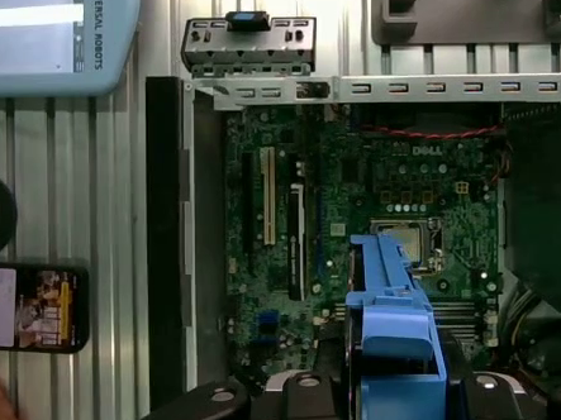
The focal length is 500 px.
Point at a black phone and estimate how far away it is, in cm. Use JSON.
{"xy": [9, 306], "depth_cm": 45.5}
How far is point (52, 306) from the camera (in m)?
0.454
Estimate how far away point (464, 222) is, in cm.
44.8
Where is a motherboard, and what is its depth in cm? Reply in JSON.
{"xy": [315, 177], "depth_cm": 41.6}
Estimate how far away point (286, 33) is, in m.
0.335
